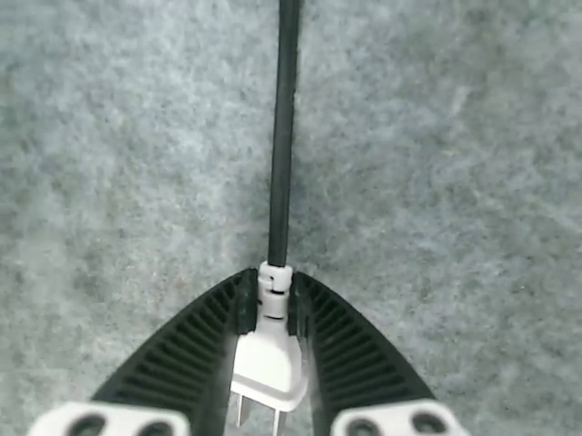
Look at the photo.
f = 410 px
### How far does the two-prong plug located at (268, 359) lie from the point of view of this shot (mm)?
126 mm.

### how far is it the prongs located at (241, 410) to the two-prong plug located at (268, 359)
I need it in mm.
23 mm.

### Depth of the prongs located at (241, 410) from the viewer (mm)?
134 mm.

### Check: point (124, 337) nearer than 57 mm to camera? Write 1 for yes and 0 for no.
0

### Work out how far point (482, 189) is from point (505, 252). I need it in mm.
21 mm.

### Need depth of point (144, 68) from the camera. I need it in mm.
118 mm.

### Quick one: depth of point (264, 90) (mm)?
118 mm.

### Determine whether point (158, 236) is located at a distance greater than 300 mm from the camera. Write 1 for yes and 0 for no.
0

